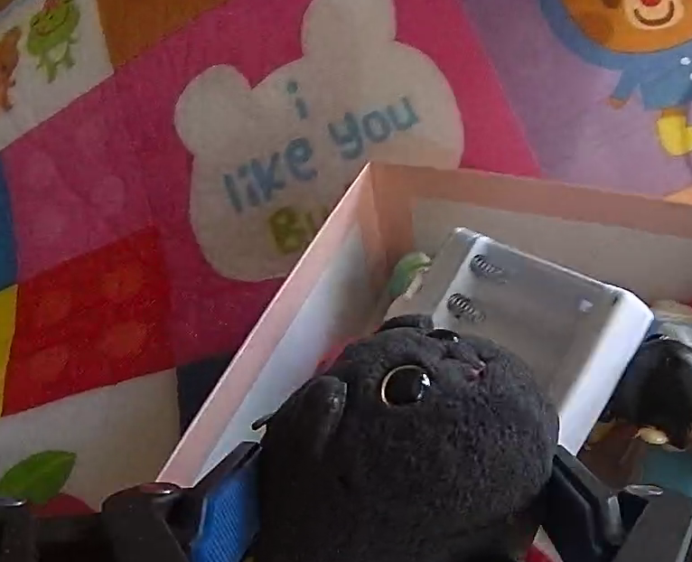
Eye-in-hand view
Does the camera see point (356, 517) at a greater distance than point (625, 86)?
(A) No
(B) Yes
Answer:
(A)
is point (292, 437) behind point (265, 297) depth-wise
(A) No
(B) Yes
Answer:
(A)
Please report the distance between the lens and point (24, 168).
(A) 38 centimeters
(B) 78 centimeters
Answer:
(A)
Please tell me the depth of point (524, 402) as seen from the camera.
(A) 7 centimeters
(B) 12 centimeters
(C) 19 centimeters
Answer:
(B)
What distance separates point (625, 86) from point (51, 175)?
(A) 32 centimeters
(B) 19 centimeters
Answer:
(A)
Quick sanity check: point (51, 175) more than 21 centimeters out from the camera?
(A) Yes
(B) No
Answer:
(A)
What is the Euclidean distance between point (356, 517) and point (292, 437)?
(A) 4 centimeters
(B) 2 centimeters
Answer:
(B)
